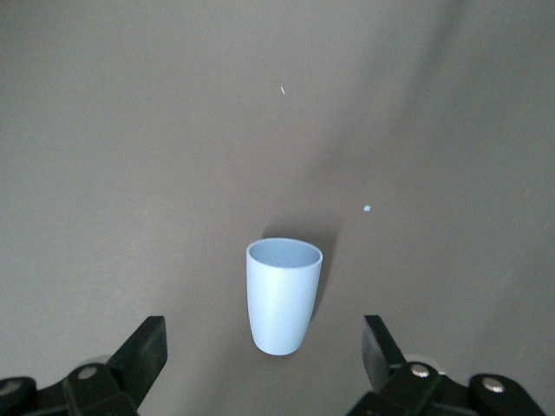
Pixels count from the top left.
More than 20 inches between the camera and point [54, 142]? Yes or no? No
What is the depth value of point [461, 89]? 14.3 inches
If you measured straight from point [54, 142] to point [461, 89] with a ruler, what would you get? 17.2 inches
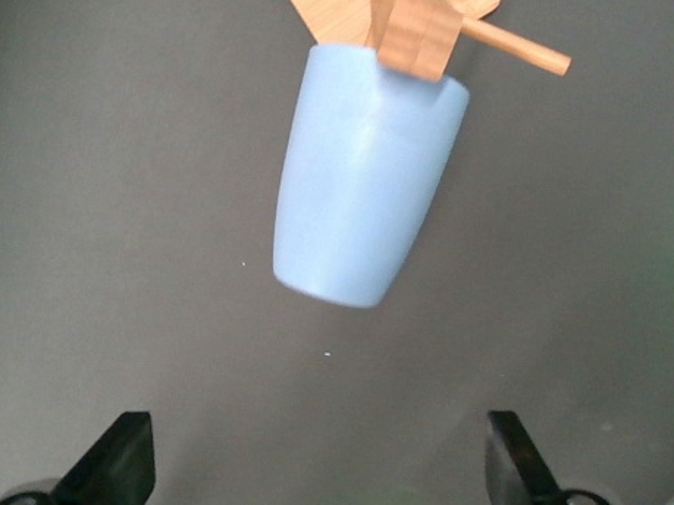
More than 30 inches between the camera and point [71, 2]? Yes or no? No
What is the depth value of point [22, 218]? 25.1 inches
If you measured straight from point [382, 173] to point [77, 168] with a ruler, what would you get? 18.6 inches
